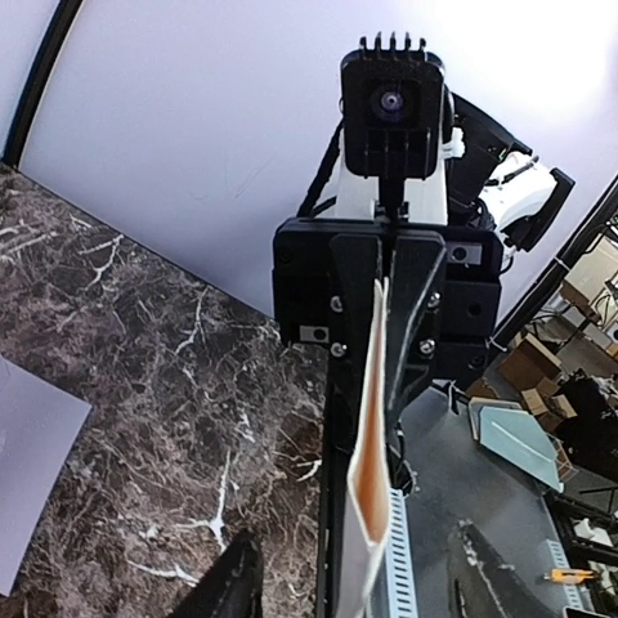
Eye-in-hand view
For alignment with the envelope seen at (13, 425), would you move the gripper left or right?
Left

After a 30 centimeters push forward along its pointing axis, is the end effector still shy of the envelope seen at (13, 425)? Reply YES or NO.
NO

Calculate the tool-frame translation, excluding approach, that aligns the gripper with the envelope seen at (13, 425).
Left 30.8 centimeters and down 13.6 centimeters

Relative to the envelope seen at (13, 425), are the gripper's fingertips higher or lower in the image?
Lower

